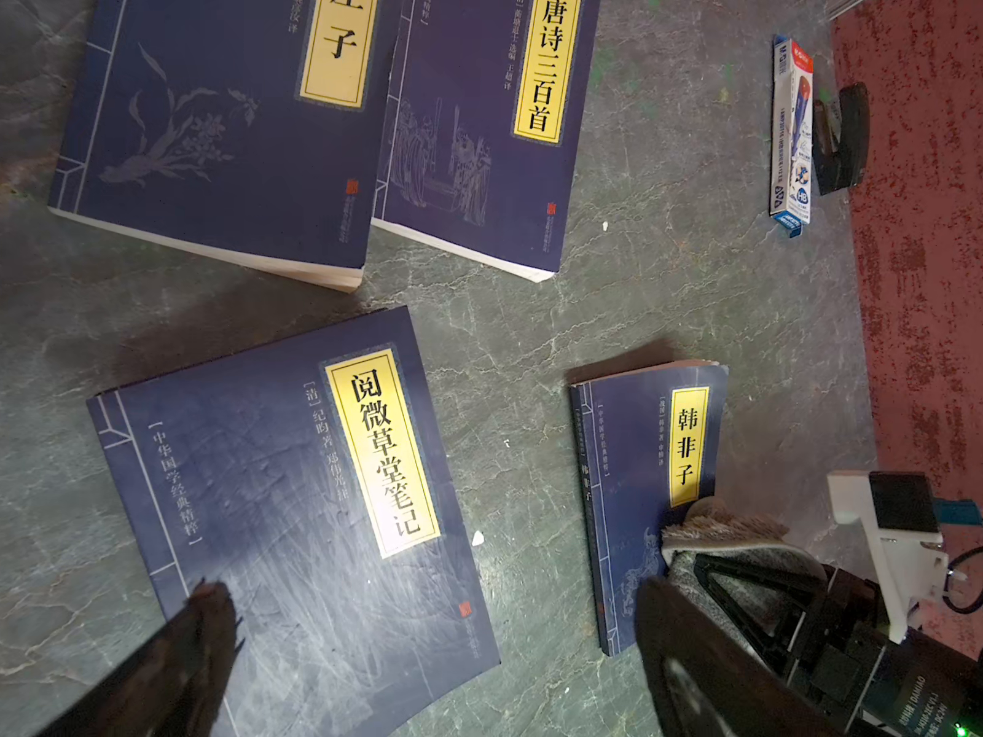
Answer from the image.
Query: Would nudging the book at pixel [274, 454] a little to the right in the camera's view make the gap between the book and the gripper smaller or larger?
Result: smaller
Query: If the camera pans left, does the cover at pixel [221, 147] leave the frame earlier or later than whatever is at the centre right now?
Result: later
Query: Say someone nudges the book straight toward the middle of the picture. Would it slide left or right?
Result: right
